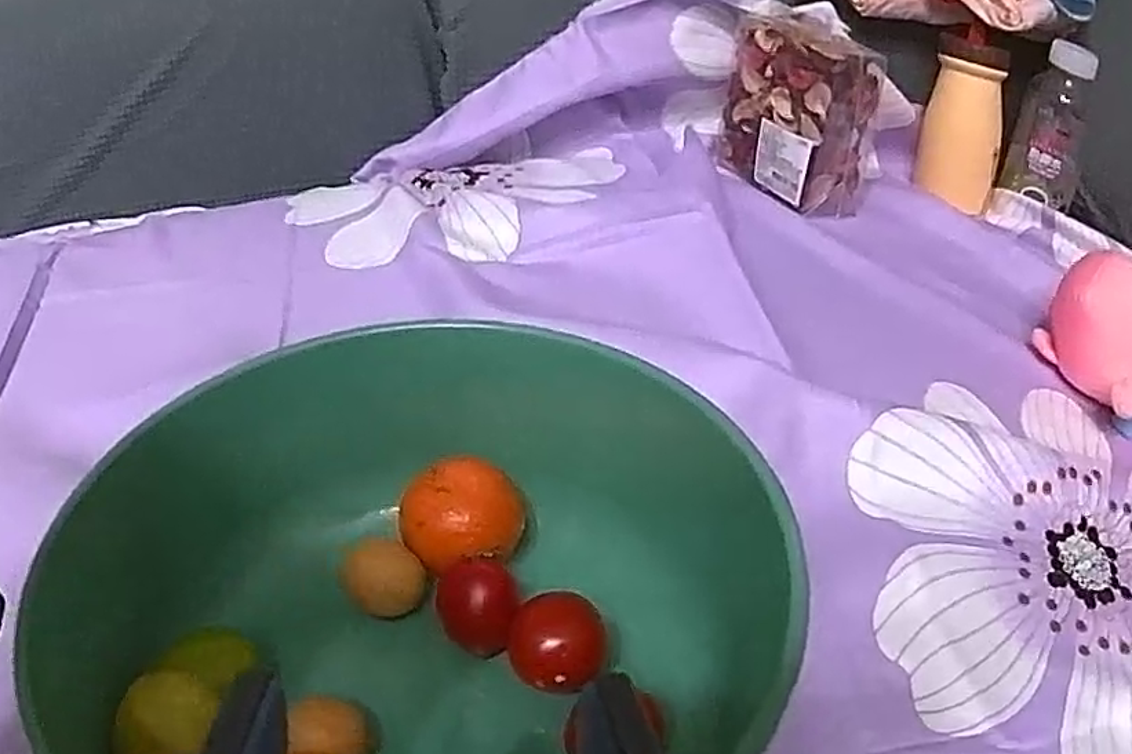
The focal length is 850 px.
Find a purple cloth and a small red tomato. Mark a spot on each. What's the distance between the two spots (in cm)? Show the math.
Purple cloth: at (1069, 678), depth: about 24.2 cm
Small red tomato: at (556, 648), depth: about 24.3 cm
Gap across the image: about 19.8 cm
Depth gap = 24.3 - 24.2 = 0.1 cm
Distance = sqrt(gap across the image^2 + depth gap^2) = sqrt(19.8^2 + 0.1^2) = 19.8 cm
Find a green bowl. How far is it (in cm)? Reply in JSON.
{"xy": [226, 510], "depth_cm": 28.4}
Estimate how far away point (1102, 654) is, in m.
0.25
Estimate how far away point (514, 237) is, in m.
0.46
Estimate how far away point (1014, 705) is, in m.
0.24
